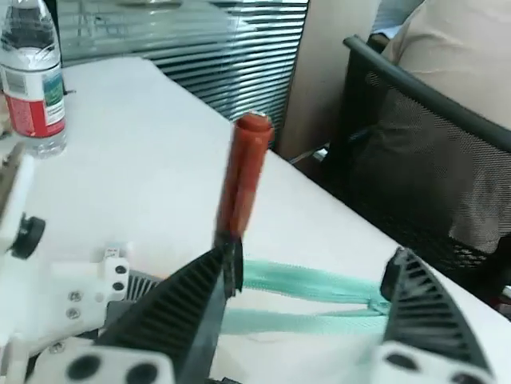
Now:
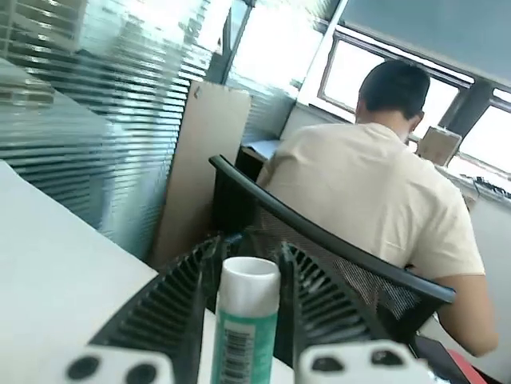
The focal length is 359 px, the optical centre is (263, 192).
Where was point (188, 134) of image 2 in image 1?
[314, 19]
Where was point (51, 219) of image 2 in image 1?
[191, 114]
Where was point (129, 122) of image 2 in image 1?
[252, 14]
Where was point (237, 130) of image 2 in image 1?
[370, 11]
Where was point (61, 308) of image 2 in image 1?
[208, 190]
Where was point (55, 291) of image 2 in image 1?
[202, 176]
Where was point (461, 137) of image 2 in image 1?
out of view
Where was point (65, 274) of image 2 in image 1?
[208, 162]
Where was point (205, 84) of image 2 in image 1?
out of view
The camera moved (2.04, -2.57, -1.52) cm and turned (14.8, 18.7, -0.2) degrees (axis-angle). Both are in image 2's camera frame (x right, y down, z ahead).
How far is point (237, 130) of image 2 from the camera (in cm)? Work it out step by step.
Same point in image 1: (370, 11)
Lens distortion: small
With the camera's turn undone = (370, 11) rotated by (-14.8, -18.7, 0.2) degrees = (246, 121)
Disparity in x = 246 - 237 = 9 px, too small to triangulate
Depth ≈ 140.0 cm
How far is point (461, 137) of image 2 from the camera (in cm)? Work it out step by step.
Same point in image 1: out of view, so can't triangulate
Depth ≈ 196.7 cm
